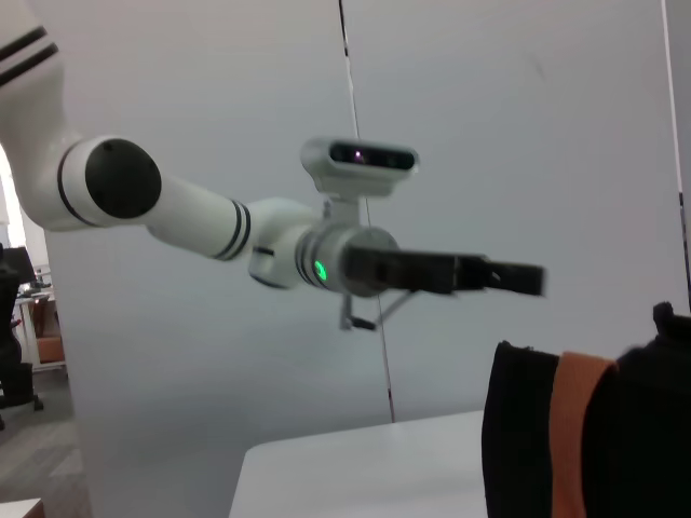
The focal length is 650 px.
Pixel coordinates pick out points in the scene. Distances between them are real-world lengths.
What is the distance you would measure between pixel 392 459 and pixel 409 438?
0.06m

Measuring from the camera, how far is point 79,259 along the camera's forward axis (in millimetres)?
824

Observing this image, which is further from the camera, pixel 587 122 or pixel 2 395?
pixel 2 395

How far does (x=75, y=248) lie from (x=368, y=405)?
1.394ft

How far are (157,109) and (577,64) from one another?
53.4cm

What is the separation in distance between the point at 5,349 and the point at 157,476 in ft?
10.88

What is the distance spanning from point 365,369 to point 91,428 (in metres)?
0.36

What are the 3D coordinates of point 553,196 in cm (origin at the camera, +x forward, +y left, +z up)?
(86.4, -26.3, 8.4)

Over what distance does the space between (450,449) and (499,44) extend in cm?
50.2

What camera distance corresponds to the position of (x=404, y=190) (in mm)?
849

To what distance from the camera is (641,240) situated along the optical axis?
88.0 cm

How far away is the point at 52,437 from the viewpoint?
318.6 centimetres

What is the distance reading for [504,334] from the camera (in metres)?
0.88

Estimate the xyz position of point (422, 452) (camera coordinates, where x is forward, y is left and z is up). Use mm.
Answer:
(731, -78, -214)

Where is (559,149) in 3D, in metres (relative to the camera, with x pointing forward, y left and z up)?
(0.857, -0.270, 0.145)

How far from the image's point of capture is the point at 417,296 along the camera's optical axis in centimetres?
86.5

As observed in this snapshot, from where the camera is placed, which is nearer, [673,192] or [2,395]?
[673,192]

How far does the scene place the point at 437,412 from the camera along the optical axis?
0.88m

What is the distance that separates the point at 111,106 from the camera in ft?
2.65

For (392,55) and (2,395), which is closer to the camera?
(392,55)

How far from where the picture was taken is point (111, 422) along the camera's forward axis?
84.4 cm
